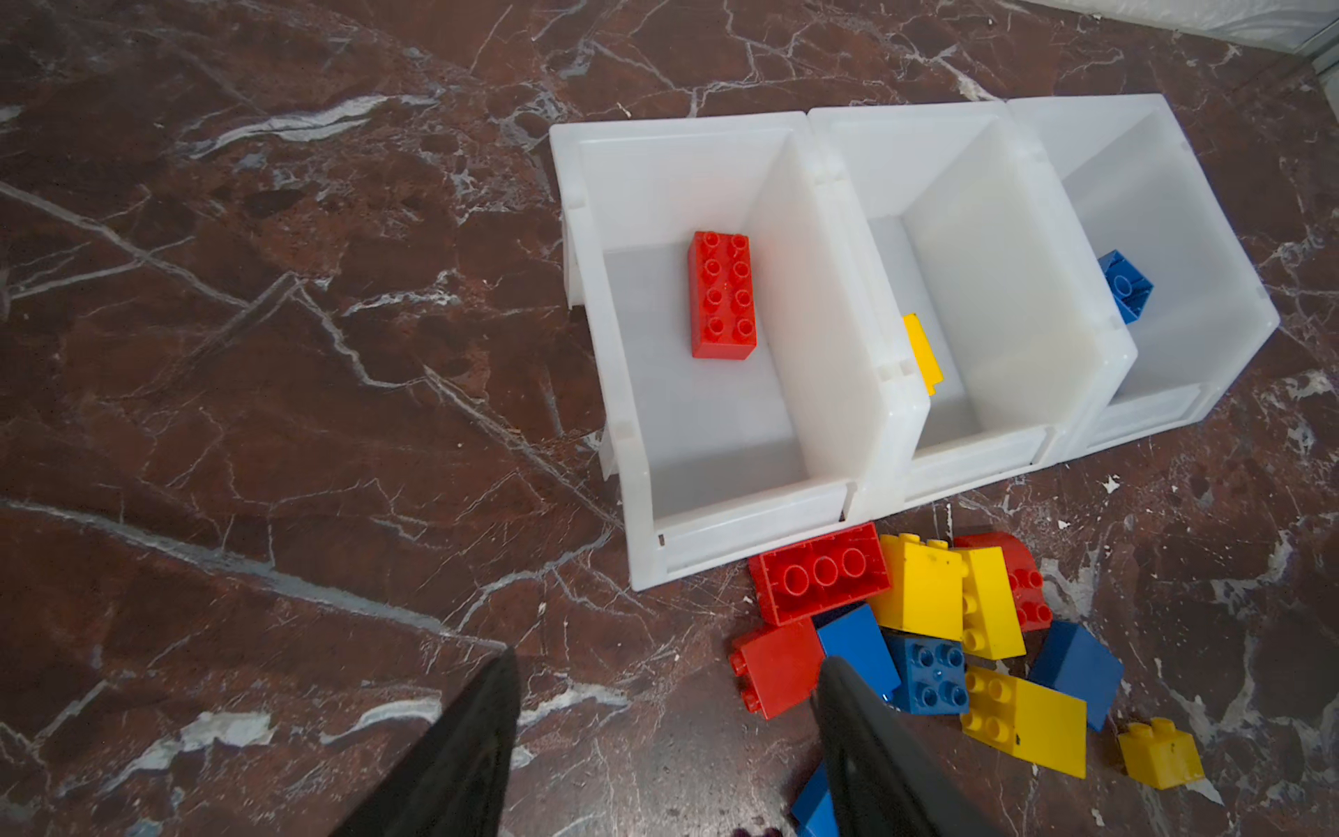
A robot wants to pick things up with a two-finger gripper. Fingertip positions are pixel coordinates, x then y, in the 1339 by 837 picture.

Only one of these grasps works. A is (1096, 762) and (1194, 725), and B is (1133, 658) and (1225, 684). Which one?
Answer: A

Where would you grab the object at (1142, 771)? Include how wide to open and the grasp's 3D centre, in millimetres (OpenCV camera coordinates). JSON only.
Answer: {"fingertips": [[1135, 696], [1163, 799]], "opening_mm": 47, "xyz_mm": [266, 171, 260]}

